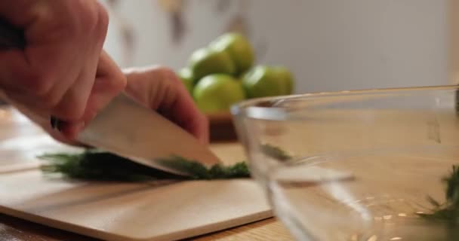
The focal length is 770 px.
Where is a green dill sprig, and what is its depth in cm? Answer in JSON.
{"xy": [132, 169], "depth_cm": 79.9}
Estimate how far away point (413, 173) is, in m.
0.625
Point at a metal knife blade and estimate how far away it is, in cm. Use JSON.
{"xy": [143, 135], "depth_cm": 79.1}
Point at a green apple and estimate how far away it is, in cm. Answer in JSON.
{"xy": [217, 93], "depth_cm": 122.4}
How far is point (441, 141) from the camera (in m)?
0.621
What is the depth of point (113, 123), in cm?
77.3
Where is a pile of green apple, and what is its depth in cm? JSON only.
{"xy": [232, 74], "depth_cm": 133.3}
